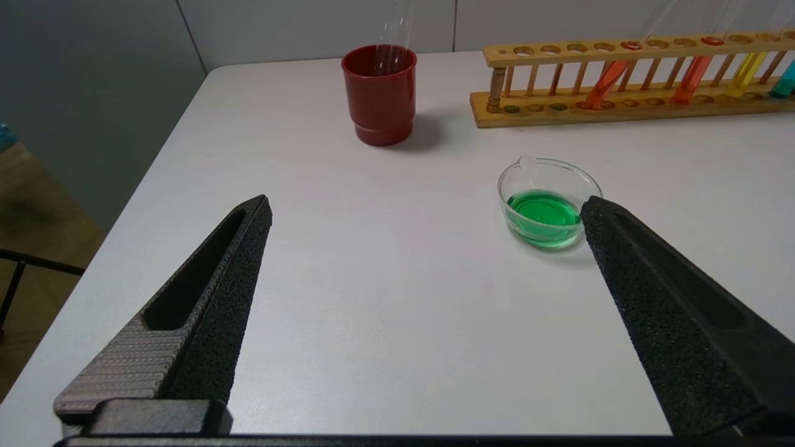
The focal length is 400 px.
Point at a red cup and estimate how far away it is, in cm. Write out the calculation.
Pixel: (379, 94)
Opposite edges: (347, 94), (414, 96)
Size in the image = √((414 - 347)² + (96 - 94)²) = 67 px
Actual size ≈ 7.3 cm
Depth = focal length · actual size / size in the image = 400 · 7.3 / 67 = 43.6 cm
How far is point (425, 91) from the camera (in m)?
0.551
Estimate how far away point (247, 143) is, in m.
0.486
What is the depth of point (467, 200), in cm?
40.1
